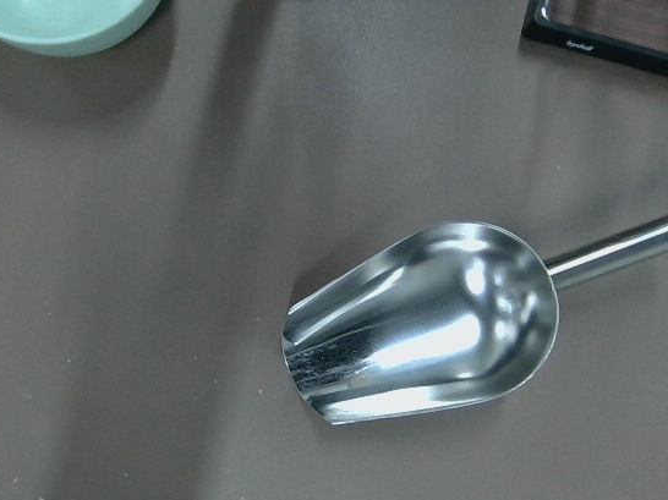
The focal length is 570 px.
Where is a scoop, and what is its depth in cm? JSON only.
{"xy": [422, 320], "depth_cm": 31.9}
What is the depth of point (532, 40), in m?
0.347
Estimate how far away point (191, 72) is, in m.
0.346
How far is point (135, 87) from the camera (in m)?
0.345
